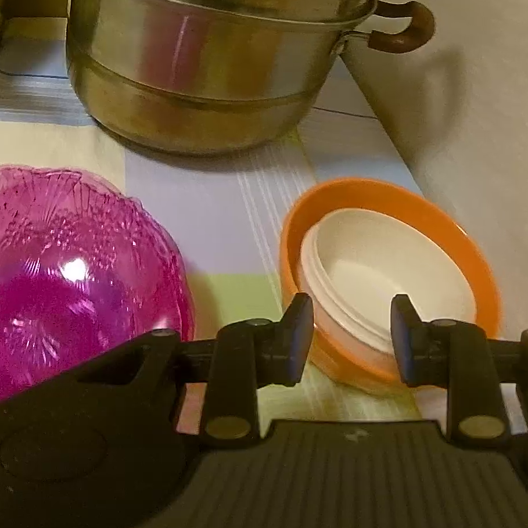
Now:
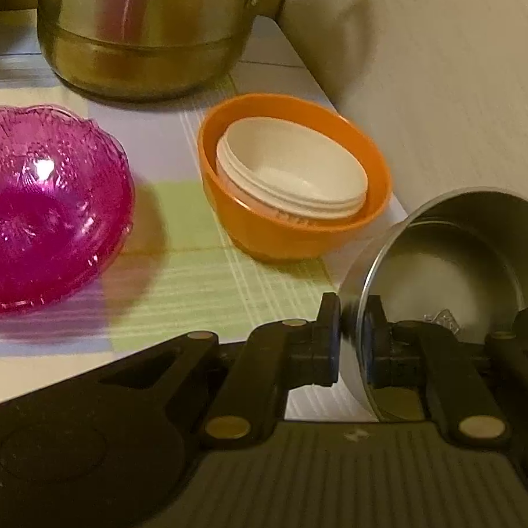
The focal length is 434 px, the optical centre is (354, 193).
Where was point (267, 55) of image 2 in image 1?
[336, 103]
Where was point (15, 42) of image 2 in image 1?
[39, 61]
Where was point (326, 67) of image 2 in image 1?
[402, 121]
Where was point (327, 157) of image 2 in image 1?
[424, 265]
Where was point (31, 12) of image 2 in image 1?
[61, 22]
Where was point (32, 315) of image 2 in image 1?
hidden
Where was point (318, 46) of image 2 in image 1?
[392, 95]
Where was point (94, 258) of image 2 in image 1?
hidden
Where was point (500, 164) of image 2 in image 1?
out of view
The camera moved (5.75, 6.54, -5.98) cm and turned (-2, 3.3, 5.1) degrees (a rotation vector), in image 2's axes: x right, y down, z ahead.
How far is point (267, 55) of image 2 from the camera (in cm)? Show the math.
In image 1: (336, 103)
Lens distortion: too large to triangulate
Depth ≈ 57.9 cm
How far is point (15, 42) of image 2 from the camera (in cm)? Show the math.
In image 1: (39, 61)
Lens distortion: too large to triangulate
Depth ≈ 38.8 cm
